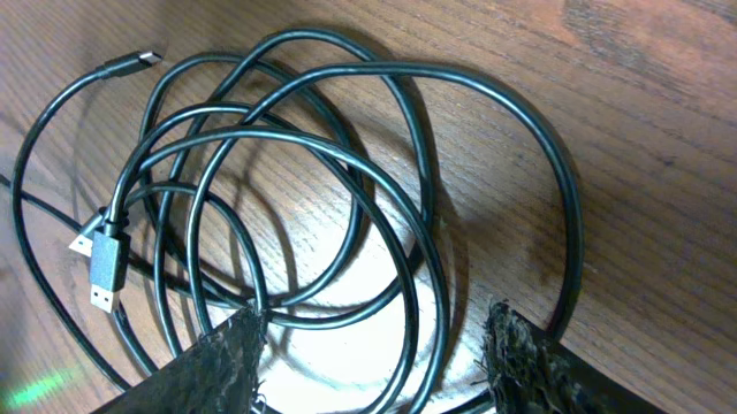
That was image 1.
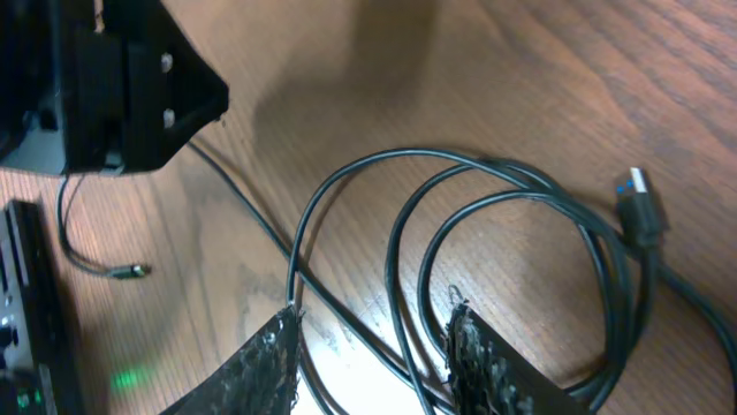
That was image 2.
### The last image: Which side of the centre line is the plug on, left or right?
right

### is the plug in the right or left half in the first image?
left

